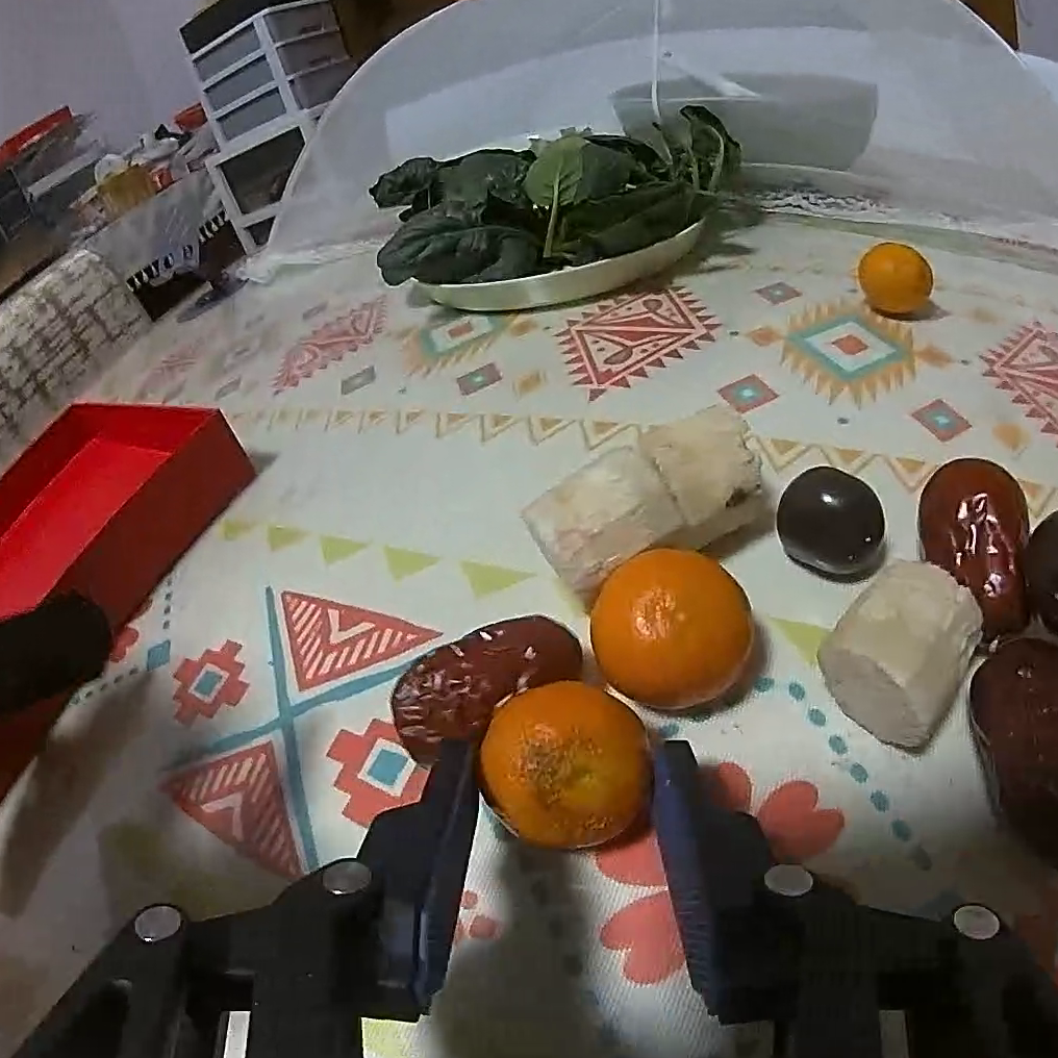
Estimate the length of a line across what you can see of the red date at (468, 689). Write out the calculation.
Physical size ≈ 4.3 cm
Edges: (396, 730), (570, 632)
Apparent size = √((570 - 396)² + (730 - 632)²) = 200 px
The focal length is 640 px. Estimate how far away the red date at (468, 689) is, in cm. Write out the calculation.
Depth = focal length · physical size / apparent size = 640 · 4.3 / 200 = 13.8 cm
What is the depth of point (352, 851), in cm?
13.8
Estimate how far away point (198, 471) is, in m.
0.23
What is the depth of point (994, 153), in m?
0.23
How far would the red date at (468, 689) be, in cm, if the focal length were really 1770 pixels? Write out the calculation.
Depth = focal length · physical size / apparent size = 1770 · 4.3 / 200 = 38.1 cm
